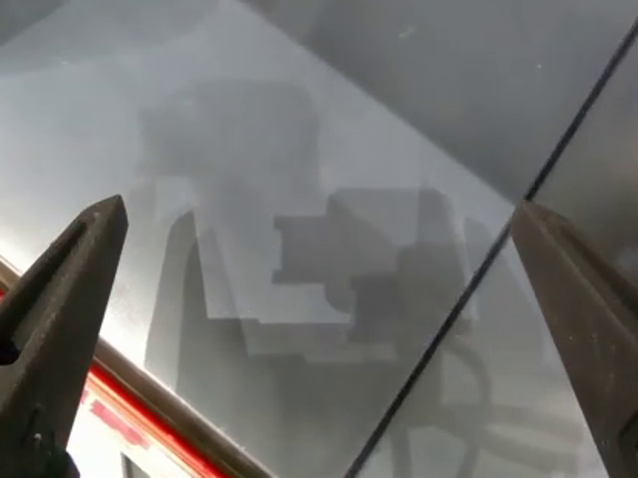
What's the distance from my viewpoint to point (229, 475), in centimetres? 16.8 centimetres.
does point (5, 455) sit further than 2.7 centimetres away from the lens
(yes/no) Yes.
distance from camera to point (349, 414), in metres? 0.182 metres.
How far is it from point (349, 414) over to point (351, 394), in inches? 0.3 inches.
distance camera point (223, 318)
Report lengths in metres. 0.181 metres.
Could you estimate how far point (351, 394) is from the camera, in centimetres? 18.5 centimetres.
